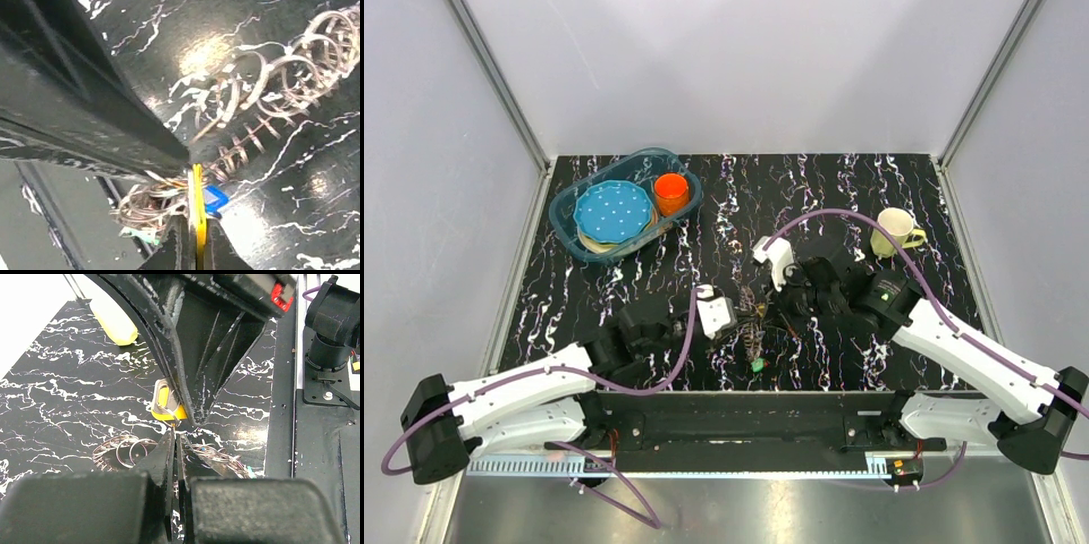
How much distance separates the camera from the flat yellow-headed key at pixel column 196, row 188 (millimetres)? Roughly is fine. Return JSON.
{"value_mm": 117}
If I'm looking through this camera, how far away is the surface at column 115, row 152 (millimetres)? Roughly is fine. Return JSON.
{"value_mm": 123}
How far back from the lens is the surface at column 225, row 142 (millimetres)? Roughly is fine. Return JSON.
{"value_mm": 359}
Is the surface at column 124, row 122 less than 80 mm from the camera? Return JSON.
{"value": false}
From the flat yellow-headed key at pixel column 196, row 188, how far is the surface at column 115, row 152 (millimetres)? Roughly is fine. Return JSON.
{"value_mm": 25}
